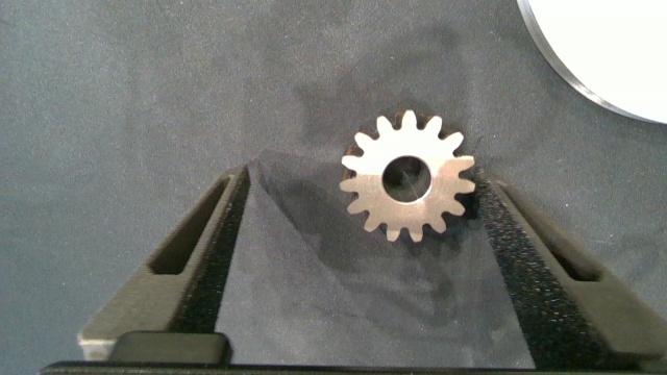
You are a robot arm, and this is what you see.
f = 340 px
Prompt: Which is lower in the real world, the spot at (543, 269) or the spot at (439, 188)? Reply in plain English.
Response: It's the spot at (439, 188).

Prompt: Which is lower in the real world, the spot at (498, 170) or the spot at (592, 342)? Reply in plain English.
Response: It's the spot at (498, 170).

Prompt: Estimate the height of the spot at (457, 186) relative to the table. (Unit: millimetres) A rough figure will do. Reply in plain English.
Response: Its height is 27 millimetres.

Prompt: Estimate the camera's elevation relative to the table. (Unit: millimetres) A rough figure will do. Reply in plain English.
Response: The camera is at 129 millimetres.

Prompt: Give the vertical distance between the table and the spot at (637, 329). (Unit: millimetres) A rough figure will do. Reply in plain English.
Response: It's 69 millimetres up.

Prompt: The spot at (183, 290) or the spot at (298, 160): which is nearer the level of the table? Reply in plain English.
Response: The spot at (298, 160) is lower.

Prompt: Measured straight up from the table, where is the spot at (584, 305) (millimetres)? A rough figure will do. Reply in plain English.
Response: Its height is 64 millimetres.

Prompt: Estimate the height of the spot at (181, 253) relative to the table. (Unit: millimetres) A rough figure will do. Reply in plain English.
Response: It's 54 millimetres up.

